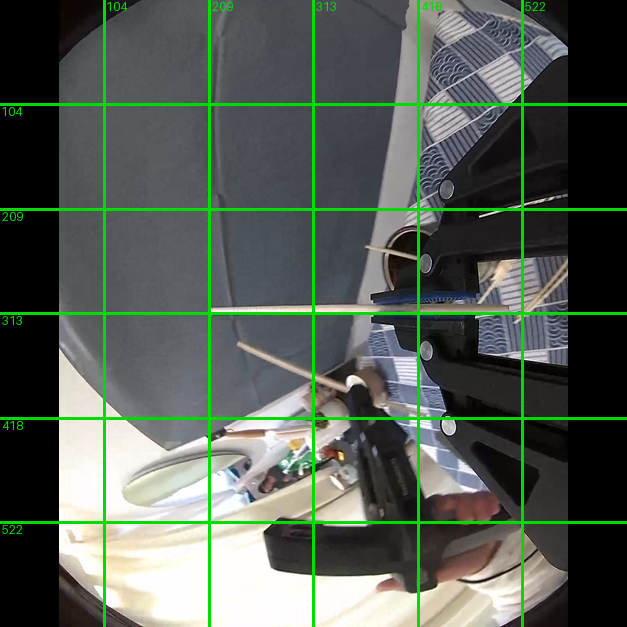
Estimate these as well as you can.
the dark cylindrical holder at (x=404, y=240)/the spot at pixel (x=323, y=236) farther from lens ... the spot at pixel (x=323, y=236)
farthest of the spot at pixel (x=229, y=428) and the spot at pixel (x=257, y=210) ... the spot at pixel (x=229, y=428)
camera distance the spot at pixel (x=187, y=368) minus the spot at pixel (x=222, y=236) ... 9.8 centimeters
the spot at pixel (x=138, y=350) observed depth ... 29.5 centimeters
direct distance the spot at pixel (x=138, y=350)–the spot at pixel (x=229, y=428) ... 44.3 centimeters
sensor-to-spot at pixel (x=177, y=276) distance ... 27.8 centimeters
